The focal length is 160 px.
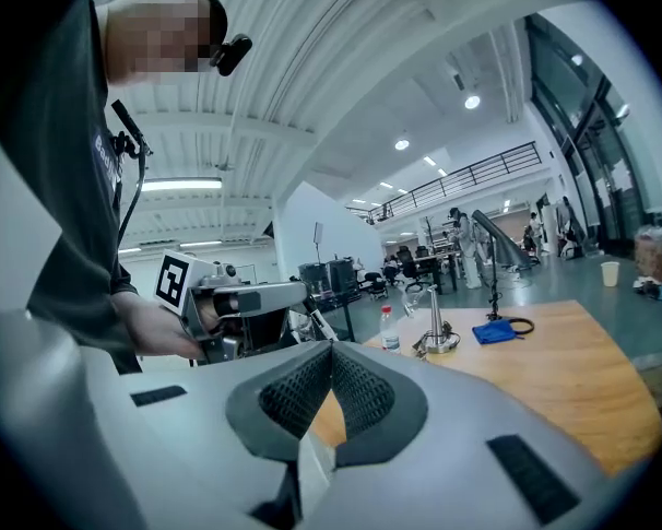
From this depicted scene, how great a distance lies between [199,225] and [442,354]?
4.957 metres

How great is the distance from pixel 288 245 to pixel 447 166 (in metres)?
5.506

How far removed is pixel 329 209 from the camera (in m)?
3.888

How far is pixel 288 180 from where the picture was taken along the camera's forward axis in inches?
95.85

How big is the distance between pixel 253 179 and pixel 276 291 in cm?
301.3

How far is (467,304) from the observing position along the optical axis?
1.876m

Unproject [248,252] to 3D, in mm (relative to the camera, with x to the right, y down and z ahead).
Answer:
(-2216, -323, 4186)

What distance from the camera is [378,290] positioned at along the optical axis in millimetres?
3484

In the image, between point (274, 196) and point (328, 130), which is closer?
point (328, 130)

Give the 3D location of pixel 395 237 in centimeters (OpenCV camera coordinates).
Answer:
(211.3, -89.4, 510.2)

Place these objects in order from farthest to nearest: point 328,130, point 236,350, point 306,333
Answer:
point 306,333
point 328,130
point 236,350

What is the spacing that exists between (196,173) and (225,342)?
2872mm

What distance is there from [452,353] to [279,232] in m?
3.128

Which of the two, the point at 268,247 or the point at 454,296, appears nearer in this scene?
the point at 454,296

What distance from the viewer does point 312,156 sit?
1933 millimetres

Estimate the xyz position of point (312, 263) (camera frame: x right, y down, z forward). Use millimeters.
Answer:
(-358, -22, 3252)

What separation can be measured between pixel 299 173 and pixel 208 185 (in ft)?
4.248

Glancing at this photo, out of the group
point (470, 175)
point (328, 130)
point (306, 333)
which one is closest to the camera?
point (328, 130)

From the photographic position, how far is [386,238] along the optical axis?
5133mm

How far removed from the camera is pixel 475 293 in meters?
2.150

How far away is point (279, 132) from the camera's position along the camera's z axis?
1.510 meters

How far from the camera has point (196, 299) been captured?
15.2 centimetres

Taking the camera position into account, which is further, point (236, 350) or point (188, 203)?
point (188, 203)
